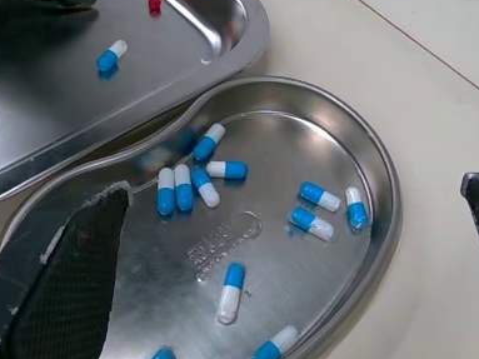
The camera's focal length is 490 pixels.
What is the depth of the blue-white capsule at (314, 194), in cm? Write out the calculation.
Actual size ≈ 1.9 cm
Edges: (300, 187), (338, 206)
Size in the image = sqrt((338 - 300)^2 + (206 - 187)^2) = 42 px
Distance from the camera = focal length * actual size / size in the image = 490 * 1.9 / 42 = 22.2 cm
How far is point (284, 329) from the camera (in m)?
0.188
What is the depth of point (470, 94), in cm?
28.2
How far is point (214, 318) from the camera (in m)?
0.190
